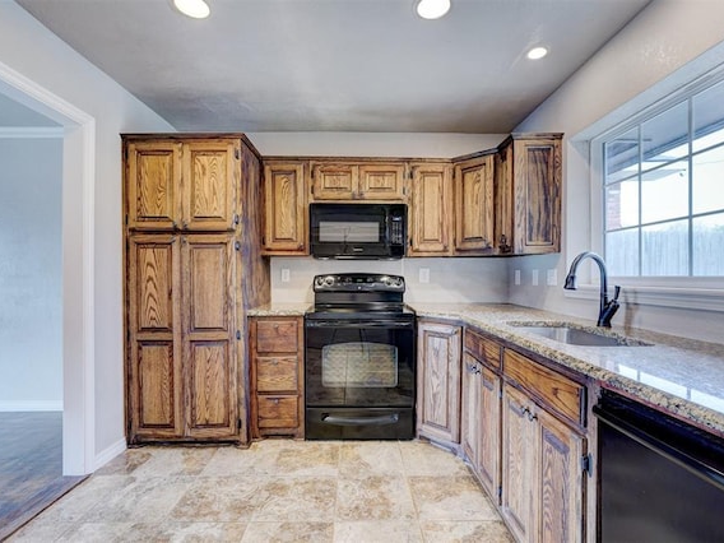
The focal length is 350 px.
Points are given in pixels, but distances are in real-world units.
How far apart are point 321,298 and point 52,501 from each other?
1.98 metres

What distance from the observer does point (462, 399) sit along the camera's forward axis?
7.45 ft

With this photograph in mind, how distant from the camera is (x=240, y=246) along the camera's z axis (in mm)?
2366

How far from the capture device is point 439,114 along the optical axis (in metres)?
2.77

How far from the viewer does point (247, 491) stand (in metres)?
1.91

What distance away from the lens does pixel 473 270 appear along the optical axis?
126 inches

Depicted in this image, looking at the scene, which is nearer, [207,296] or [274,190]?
[207,296]

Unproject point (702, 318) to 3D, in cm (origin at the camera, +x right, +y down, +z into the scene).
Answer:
(133, 18, 137)

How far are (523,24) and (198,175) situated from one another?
2104mm

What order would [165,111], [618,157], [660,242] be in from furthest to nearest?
1. [165,111]
2. [618,157]
3. [660,242]

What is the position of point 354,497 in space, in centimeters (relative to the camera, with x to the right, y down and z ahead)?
(-4, 121, 186)

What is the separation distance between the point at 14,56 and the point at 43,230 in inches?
73.9

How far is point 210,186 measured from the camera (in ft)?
7.70

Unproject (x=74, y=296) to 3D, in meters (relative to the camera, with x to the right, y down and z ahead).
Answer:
(-1.70, 0.15, 2.03)

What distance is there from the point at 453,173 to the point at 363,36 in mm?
1325

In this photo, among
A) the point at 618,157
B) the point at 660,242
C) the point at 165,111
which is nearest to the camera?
the point at 660,242

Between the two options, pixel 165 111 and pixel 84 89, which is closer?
pixel 84 89

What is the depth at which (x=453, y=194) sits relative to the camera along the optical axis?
286 centimetres

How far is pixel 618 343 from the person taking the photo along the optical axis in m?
1.52

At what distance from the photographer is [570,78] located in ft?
7.32

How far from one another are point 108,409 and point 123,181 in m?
1.51

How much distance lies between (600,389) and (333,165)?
236 centimetres

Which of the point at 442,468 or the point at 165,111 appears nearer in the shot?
the point at 442,468
